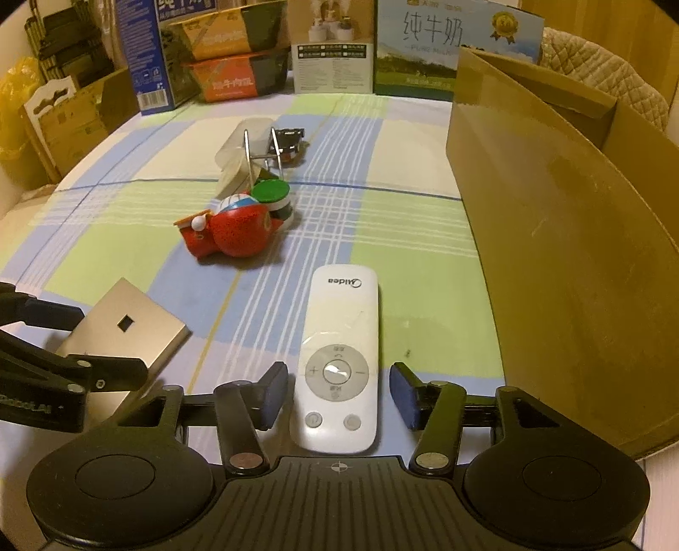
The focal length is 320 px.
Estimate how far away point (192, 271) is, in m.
0.222
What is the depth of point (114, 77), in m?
0.728
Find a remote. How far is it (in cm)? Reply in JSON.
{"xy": [333, 418], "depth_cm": 14.4}
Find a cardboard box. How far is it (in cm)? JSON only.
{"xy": [567, 182], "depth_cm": 9.9}
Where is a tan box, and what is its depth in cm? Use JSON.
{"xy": [111, 108], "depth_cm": 79.2}
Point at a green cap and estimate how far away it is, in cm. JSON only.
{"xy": [274, 190], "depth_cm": 23.1}
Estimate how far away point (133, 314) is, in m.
0.188
